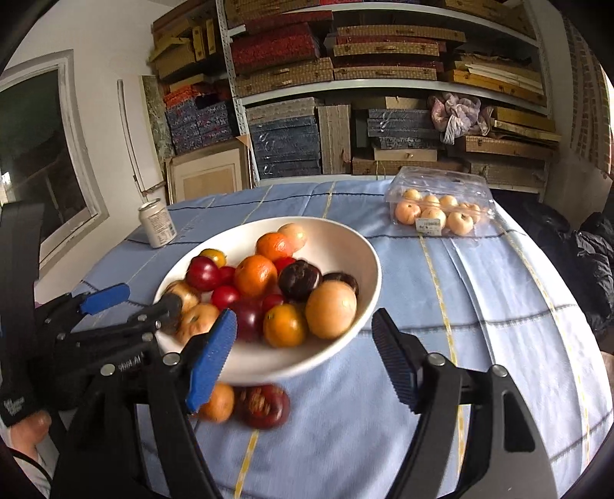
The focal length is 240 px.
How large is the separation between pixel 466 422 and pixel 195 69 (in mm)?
1916

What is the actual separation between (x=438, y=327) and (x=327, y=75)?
1202 mm

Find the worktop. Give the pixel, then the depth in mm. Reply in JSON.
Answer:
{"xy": [480, 307], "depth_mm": 195}

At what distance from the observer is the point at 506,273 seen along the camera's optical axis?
220 mm

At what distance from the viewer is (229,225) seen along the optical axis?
0.44 metres

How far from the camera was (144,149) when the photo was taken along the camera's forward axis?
1.18 meters

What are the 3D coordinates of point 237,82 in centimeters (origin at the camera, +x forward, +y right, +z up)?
(101.7, -36.3, 94.0)

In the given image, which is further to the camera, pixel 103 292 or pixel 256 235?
pixel 256 235

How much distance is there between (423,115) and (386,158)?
325 millimetres

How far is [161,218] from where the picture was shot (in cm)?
40.1

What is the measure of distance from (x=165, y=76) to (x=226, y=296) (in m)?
1.74

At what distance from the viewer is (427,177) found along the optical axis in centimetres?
34.1

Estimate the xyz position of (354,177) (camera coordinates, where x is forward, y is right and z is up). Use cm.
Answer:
(121.2, 27.7, 40.8)

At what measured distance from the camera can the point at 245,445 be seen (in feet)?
0.43

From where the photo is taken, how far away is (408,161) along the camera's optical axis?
1.08 metres

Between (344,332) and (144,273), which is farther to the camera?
(144,273)

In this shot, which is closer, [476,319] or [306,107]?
[476,319]

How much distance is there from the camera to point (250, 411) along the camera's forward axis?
139 millimetres
